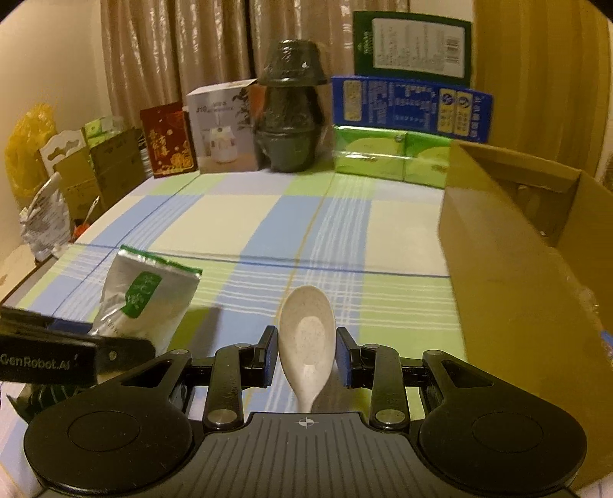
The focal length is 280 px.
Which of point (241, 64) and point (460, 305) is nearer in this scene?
point (460, 305)

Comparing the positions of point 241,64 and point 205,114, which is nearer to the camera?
point 205,114

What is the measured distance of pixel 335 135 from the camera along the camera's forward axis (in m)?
0.48

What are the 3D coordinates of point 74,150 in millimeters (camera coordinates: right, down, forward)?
(-1211, -602, 1056)

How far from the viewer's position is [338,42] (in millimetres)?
1089

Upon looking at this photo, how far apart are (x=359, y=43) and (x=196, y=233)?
40.2cm

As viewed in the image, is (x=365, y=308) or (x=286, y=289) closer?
(x=365, y=308)

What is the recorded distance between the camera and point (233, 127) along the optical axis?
0.50 meters

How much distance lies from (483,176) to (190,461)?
0.780ft

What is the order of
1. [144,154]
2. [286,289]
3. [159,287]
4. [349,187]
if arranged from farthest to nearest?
[144,154], [349,187], [286,289], [159,287]

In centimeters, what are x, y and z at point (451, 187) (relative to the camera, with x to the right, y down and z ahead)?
(16.2, -8.6, 27.9)

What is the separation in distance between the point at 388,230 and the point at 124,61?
1.97 meters

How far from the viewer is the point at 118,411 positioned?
5.0 cm

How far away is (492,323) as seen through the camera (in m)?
0.16

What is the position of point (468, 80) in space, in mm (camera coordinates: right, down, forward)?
(266, -300, 338)

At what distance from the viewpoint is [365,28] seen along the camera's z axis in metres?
0.34

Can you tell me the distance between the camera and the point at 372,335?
236 millimetres

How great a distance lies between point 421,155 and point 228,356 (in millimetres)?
468

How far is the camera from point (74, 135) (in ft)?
3.40

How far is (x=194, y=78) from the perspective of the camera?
4.070 feet

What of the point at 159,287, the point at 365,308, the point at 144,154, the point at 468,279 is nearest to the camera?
the point at 159,287

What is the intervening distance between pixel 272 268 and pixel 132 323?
0.579 ft

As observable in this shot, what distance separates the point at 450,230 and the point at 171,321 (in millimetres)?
287
